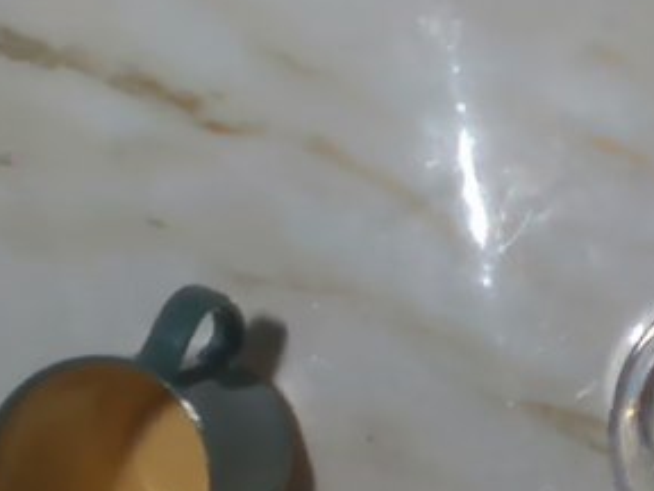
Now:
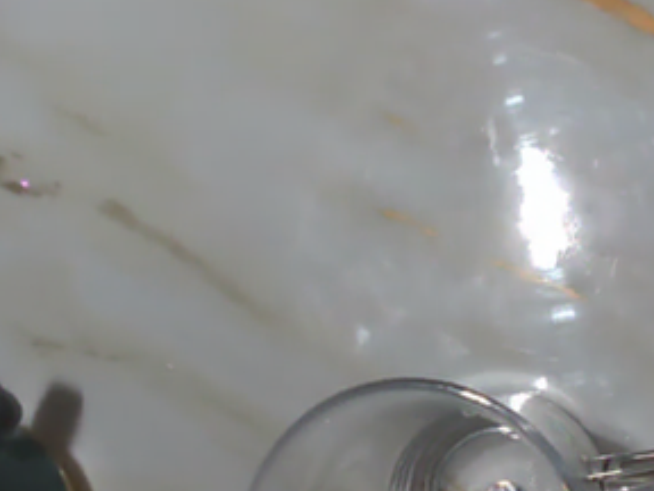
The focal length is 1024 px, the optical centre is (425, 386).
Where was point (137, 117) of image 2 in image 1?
[341, 56]
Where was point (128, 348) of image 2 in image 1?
[334, 281]
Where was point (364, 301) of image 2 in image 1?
[574, 228]
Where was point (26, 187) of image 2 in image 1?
[225, 126]
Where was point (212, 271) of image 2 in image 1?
[420, 204]
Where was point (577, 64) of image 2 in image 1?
out of view
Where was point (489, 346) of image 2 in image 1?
out of view
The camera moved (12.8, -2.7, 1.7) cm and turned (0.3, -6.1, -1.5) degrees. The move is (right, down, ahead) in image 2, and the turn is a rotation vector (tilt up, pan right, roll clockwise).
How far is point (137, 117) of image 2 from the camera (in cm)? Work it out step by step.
Same point in image 1: (341, 56)
Lens distortion: small
Corrected for the turn = (341, 56) rotated by (-0.3, 6.1, 1.5) degrees = (459, 62)
Disparity in x = 459 - 137 = 322 px
Pixels from centre = 459 - 425 = 34 px
Depth = (focal length * move right - pixels from centre * move ahead) / disparity = (1024 * 12.8 - 34 * 1.7) / 322 = (13107.2 - 57.8) / 322 = 13049.4 / 322 = 40.5 cm
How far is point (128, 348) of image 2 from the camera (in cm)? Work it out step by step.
Same point in image 1: (334, 281)
Lens distortion: small
Corrected for the turn = (334, 281) rotated by (-0.3, 6.1, 1.5) degrees = (446, 286)
Disparity in x = 446 - 128 = 318 px
Pixels from centre = 446 - 425 = 21 px
Depth = (focal length * move right - pixels from centre * move ahead) / disparity = (1024 * 12.8 - 21 * 1.7) / 318 = (13107.2 - 35.7) / 318 = 13071.5 / 318 = 41.1 cm
